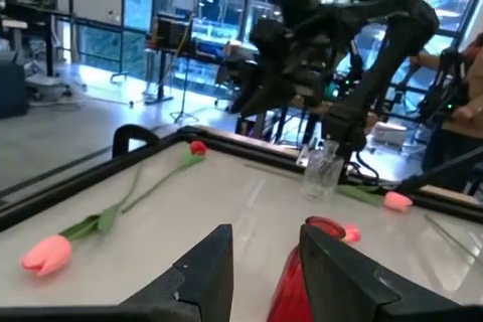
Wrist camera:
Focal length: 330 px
How far to the side of the end effector does the pink tulip near (48, 255) lie in cm? Positive means right.
=> -20.1
How far above or below the gripper's pointing line is the pink tulip near (48, 255) in the wrist camera image in cm? Count up as positive.
=> -12.4
find the forward offset of the pink tulip near (48, 255) from the fingertips along the gripper's axis
I need it in cm.
=> 18.6
